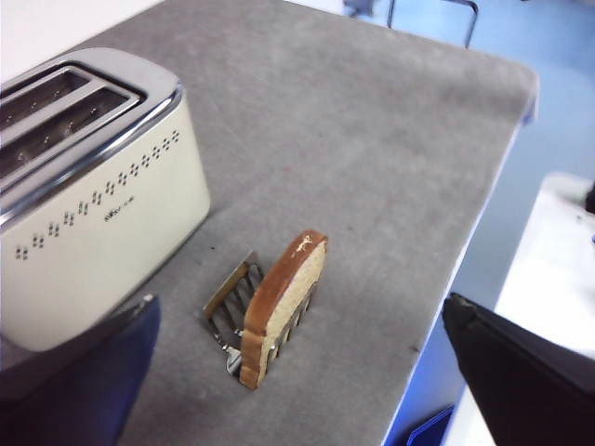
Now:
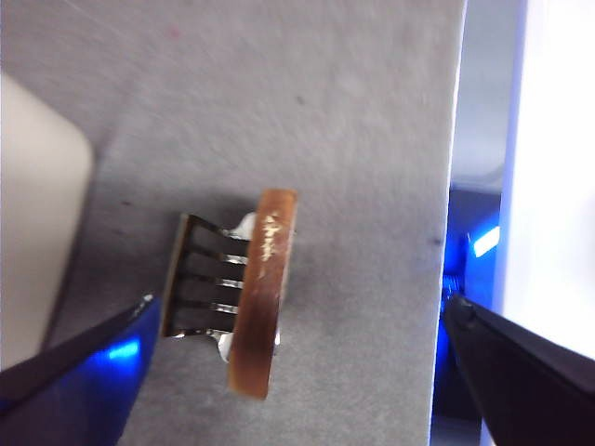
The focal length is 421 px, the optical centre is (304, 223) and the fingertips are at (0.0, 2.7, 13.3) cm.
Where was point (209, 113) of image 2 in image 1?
[288, 216]
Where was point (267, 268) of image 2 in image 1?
[290, 261]
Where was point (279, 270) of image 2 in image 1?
[294, 268]
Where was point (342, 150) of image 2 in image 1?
[367, 266]
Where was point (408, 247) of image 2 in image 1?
[392, 345]
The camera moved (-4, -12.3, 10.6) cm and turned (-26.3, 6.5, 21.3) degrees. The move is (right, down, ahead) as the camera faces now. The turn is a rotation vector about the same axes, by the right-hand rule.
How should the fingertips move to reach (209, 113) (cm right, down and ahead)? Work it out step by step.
Same point in image 1: (288, 216)
Lens distortion: small
Without the rotation = (288, 216) rotated by (26.3, -6.5, -21.3) degrees = (194, 27)
Shift in y = 27 - 113 = -86 px
Pixels from centre = 27 - 223 = -196 px
Depth = (focal length × move down - pixels from centre × move ahead) / shift = (421 × (-12.3) - (-196) × 10.6) / (-86) = (-5178.3 - (-2077.6)) / (-86) = -3100.7 / (-86) = 36.1 cm
Right of the camera = (x - centre x) × depth / focal length = (209 - 304) × 36.1 / 421 = -8.1 cm
Down from the camera = (y - centre y) × depth / focal length = (113 - 223) × 36.1 / 421 = -9.4 cm
Offset = (right, down, depth) - fingertips = (-8.1, -9.4, 36.1) - (0.0, 2.7, 13.3) = (-8.1, -12.1, 22.8) cm
Would closing now pinch that exact spot? no
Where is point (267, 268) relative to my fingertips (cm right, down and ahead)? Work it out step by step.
Same point in image 1: (290, 261)
Lens distortion: small
Without the rotation = (290, 261) rotated by (26.3, -6.5, -21.3) degrees = (218, 77)
Shift in y = 77 - 268 = -191 px
Pixels from centre = 77 - 223 = -146 px
Depth = (focal length × move down - pixels from centre × move ahead) / shift = (421 × (-12.3) - (-146) × 10.6) / (-191) = (-5178.3 - (-1547.6)) / (-191) = -3630.7 / (-191) = 19.0 cm
Right of the camera = (x - centre x) × depth / focal length = (267 - 304) × 19.0 / 421 = -1.7 cm
Down from the camera = (y - centre y) × depth / focal length = (268 - 223) × 19.0 / 421 = 2.0 cm
Offset = (right, down, depth) - fingertips = (-1.7, 2.0, 19.0) - (0.0, 2.7, 13.3) = (-1.7, -0.7, 5.7) cm
Would closing now pinch that exact spot? no
